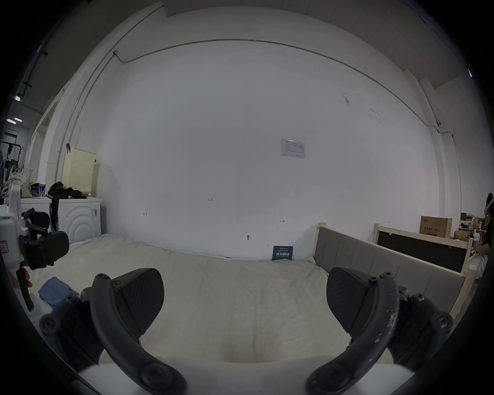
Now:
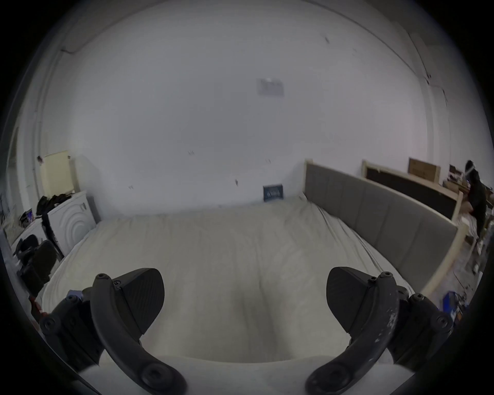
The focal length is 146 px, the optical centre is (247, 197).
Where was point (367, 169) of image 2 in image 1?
[379, 232]
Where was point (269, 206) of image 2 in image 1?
[277, 265]
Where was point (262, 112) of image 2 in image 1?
[283, 173]
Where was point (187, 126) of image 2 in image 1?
[211, 173]
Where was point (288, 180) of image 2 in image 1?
[299, 242]
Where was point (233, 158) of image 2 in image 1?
[248, 214]
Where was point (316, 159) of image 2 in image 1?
[329, 224]
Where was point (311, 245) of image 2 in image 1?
[314, 309]
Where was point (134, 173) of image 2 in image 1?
[151, 202]
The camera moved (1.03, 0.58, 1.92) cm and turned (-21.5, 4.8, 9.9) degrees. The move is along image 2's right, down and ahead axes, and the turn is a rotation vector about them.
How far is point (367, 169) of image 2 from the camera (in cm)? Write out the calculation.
Match in image 1: (379, 232)
Lens distortion: too large to triangulate
Depth by eye: about 125.9 cm
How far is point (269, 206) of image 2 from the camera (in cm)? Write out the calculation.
Match in image 1: (277, 265)
Lens distortion: too large to triangulate
Depth by eye: about 108.7 cm
